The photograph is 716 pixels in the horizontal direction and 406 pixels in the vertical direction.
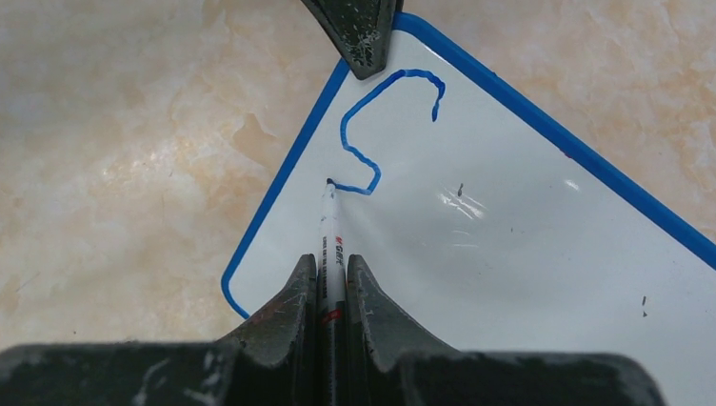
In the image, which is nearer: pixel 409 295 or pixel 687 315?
pixel 687 315

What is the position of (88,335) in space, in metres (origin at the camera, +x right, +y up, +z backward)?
(-0.188, -0.093, -0.279)

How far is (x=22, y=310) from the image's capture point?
276 mm

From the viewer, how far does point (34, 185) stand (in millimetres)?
291

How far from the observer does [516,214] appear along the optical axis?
16.8 centimetres

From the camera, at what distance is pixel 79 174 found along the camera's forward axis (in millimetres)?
296

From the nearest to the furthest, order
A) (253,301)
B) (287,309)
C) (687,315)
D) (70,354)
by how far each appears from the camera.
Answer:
(70,354)
(287,309)
(687,315)
(253,301)

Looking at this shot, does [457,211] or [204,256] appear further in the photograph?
[204,256]

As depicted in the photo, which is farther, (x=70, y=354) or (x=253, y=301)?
(x=253, y=301)

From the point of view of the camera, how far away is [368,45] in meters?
0.15

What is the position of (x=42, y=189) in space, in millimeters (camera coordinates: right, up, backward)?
(-230, 10, -291)

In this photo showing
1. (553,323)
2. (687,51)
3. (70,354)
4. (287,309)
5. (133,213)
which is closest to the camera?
(70,354)

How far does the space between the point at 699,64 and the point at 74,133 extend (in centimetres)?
52.9

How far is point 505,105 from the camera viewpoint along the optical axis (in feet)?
0.49

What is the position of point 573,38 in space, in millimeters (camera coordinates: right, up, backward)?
(190, 144, -365)

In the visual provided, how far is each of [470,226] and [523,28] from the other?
26.2 cm

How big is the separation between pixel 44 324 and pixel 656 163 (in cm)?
49.2

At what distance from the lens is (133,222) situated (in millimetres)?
295

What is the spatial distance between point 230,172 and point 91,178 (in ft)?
0.33

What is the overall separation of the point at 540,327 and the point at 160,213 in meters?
0.26

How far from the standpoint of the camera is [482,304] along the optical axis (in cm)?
19.5

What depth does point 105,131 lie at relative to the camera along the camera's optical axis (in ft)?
1.00

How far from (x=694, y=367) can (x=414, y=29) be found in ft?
0.58
